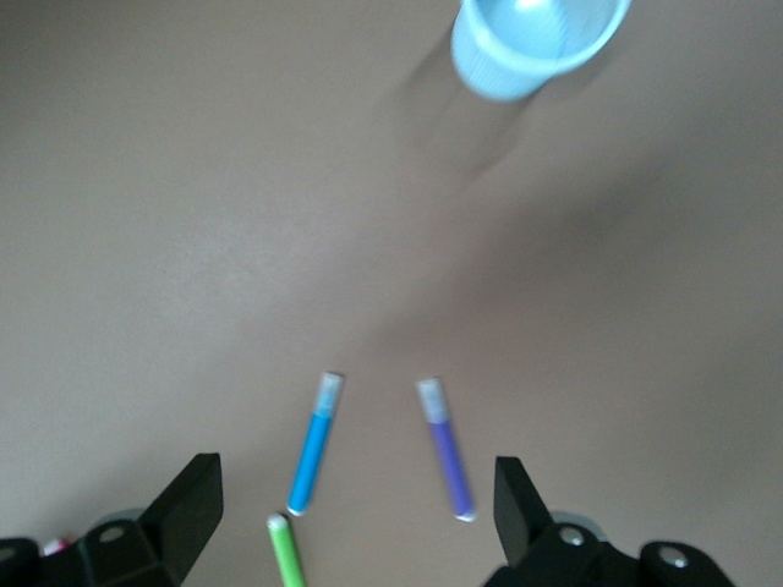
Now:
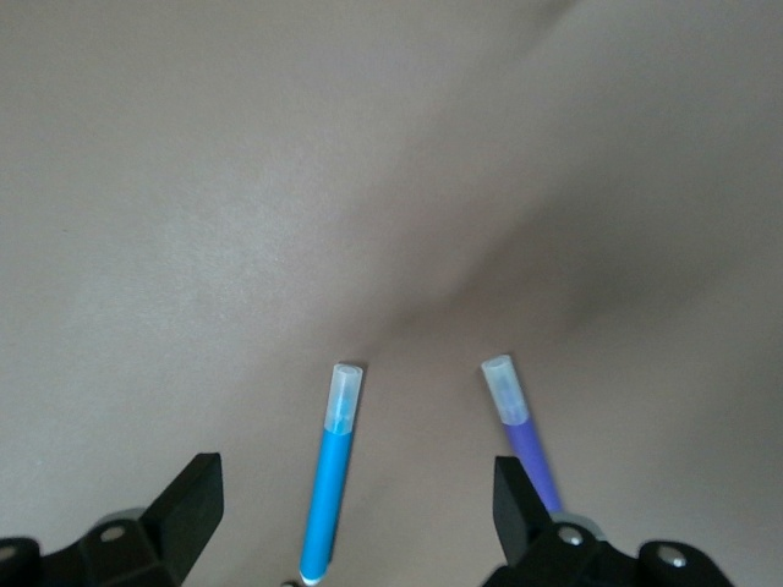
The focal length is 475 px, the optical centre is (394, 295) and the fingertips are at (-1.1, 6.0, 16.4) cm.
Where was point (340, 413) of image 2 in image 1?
[324, 404]
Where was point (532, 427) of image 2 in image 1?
[450, 426]
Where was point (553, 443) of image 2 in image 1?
[467, 437]
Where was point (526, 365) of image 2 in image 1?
[452, 385]
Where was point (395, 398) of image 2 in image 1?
[364, 400]
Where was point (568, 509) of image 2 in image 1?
[472, 485]
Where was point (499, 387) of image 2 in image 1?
[428, 398]
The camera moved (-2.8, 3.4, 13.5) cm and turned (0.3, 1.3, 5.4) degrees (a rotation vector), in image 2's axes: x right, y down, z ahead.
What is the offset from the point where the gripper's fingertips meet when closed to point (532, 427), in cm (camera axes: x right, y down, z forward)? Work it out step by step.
Same point in image 1: (450, 426)
Lens distortion: small
Without the rotation = (450, 426) rotated by (-0.3, -1.3, -5.4) degrees = (451, 423)
Parallax in x = 451 - 532 = -81 px
Pixels from centre = 451 - 394 = 57 px
Depth = (focal length * move right - pixels from centre * move ahead) / parallax = (475 * (-2.8) - 57 * 13.5) / (-81) = (-1330 - 769.5) / (-81) = -2099.5 / (-81) = 25.9 cm
Right of the camera = (x - centre x) * depth / focal length = (532 - 394) * 25.9 / 475 = 7.5 cm
Down from the camera = (y - centre y) * depth / focal length = (427 - 295) * 25.9 / 475 = 7.2 cm
From the fingertips = (right, down, depth) - fingertips = (7.5, 7.2, 25.9) - (-1.1, 6.0, 16.4) = (8.6, 1.2, 9.5) cm
Would the fingertips close on that exact spot? no
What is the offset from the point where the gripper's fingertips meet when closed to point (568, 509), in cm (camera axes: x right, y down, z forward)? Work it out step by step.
Same point in image 1: (472, 485)
Lens distortion: small
Without the rotation = (472, 485) rotated by (-0.3, -1.3, -5.4) degrees = (479, 479)
Parallax in x = 479 - 568 = -89 px
Pixels from centre = 479 - 394 = 85 px
Depth = (focal length * move right - pixels from centre * move ahead) / parallax = (475 * (-2.8) - 85 * 13.5) / (-89) = (-1330 - 1147.5) / (-89) = -2477.5 / (-89) = 27.8 cm
Right of the camera: about 10.3 cm
Down from the camera: about 12.7 cm
From the fingertips = (right, down, depth) - fingertips = (10.3, 12.7, 27.8) - (-1.1, 6.0, 16.4) = (11.4, 6.7, 11.4) cm
Would the fingertips close on that exact spot? no
